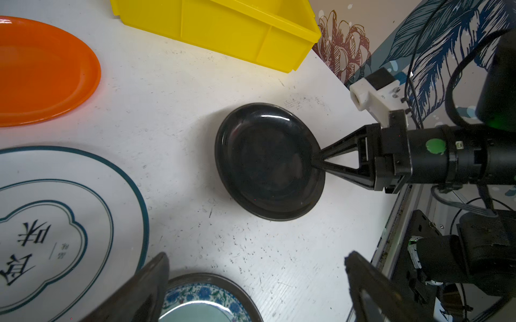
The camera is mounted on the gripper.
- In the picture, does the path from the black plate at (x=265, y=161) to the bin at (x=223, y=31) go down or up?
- Up
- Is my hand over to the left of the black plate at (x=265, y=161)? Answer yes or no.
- Yes
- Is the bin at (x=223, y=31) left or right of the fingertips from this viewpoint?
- Left
